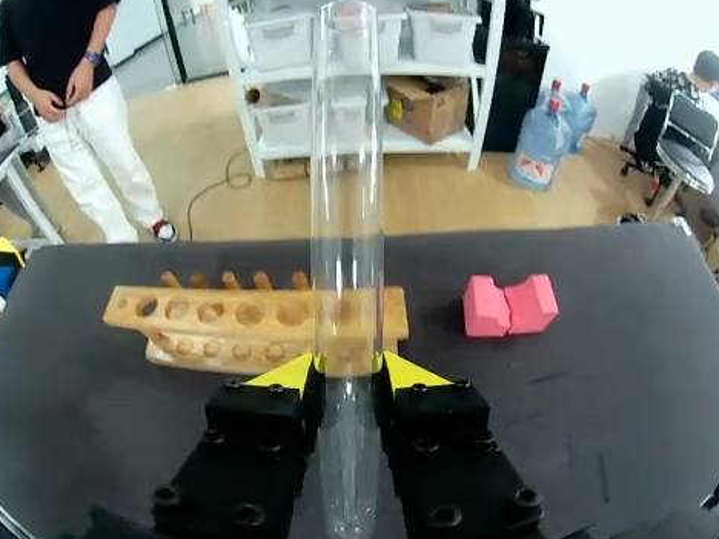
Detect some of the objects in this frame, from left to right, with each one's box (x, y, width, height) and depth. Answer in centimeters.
white metal shelf: [241, 58, 244, 28], 122.5 cm
white plastic bin: [246, 11, 67, 60], 110.9 cm
white plastic bin: [252, 94, 60, 58], 145.8 cm
white metal shelf: [258, 121, 215, 39], 155.5 cm
white plastic bin: [330, 89, 37, 57], 9.4 cm
white plastic bin: [376, 11, 30, 52], 103.6 cm
cardboard box: [386, 77, 83, 67], 137.1 cm
white plastic bin: [409, 8, 72, 58], 111.0 cm
pink block: [462, 275, 48, 63], 26.1 cm
pink block: [502, 275, 57, 60], 26.3 cm
blue water jug: [510, 97, 60, 95], 132.6 cm
blue water jug: [567, 83, 31, 71], 153.7 cm

